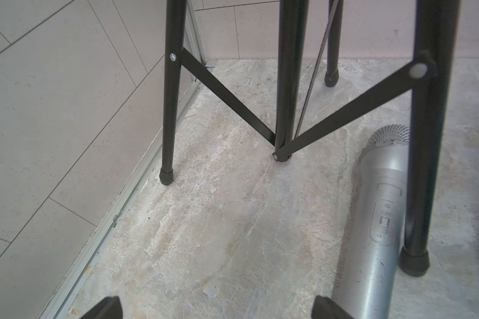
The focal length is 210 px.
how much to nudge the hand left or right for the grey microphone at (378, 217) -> Right by 13.4cm
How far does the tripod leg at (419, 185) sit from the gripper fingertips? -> 13.6cm
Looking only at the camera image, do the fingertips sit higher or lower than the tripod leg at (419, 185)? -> Lower
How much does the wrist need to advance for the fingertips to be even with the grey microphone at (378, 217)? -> 8.0cm
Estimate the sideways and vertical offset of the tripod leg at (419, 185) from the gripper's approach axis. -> Right by 12.3cm / up by 3.1cm
